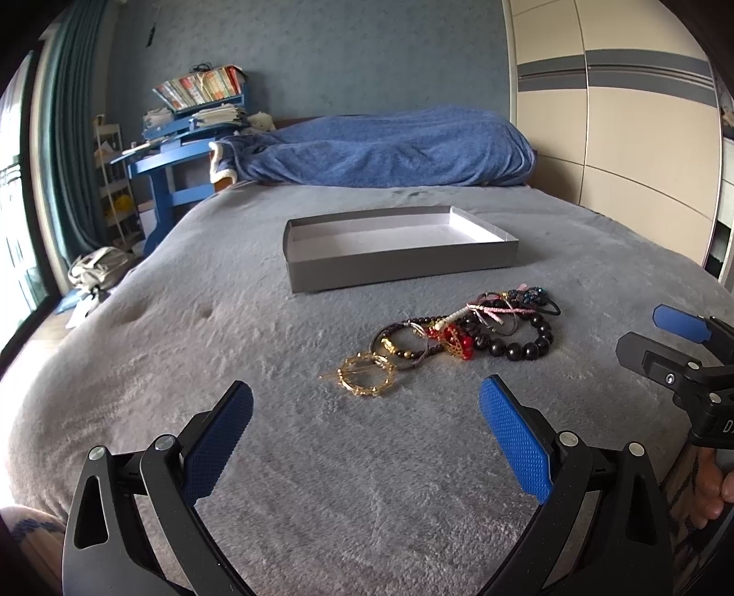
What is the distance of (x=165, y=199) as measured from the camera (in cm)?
148.4

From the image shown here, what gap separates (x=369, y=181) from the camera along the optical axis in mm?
1017

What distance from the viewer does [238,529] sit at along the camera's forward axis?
0.092 metres

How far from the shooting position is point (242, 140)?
1020 millimetres

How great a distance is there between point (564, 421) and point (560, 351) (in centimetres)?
7.7

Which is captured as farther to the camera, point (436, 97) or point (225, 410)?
point (436, 97)

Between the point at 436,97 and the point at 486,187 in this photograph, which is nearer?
the point at 486,187

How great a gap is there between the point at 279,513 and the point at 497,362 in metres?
0.176

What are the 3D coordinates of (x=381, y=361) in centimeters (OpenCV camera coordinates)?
(1.1, 4.2, 20.1)

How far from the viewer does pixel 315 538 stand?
94 millimetres

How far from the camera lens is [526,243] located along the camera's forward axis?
1.410ft

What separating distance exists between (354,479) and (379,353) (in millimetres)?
102

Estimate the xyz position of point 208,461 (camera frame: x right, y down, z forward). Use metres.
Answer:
(-0.049, 0.049, 0.067)

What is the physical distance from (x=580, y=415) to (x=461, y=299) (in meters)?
0.165

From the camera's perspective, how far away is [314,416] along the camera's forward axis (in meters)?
0.160

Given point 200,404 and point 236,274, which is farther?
point 236,274

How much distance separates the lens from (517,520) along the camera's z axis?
0.295ft

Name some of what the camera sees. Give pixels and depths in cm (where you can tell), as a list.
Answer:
- black bead bracelet [518, 342]
- wardrobe [642, 138]
- blue blanket [390, 154]: 100.4 cm
- empty grey box [403, 264]: 29.8 cm
- gold bracelet [366, 379]
